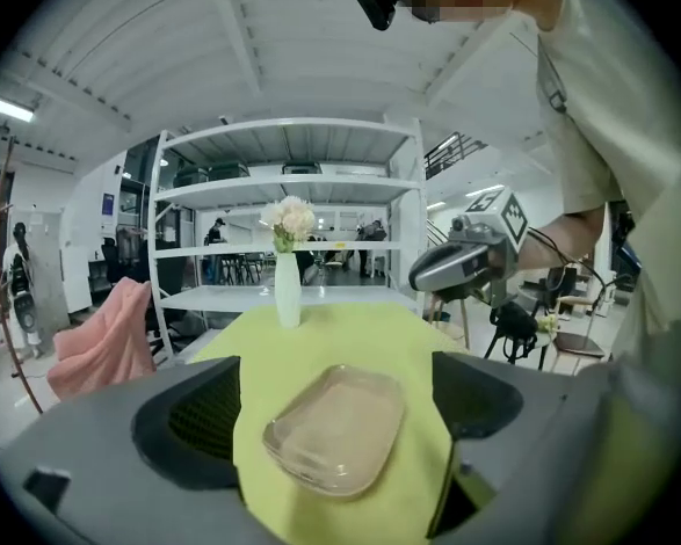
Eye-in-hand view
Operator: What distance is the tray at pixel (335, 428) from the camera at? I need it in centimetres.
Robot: around 17.5 cm
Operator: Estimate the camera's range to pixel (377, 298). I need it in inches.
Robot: around 53.6 in
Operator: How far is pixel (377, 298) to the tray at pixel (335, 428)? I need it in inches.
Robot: around 48.2 in
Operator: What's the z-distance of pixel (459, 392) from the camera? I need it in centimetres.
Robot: around 8.1 cm
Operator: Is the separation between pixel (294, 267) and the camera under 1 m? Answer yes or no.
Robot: yes
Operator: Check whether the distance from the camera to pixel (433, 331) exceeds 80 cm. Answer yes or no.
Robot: no
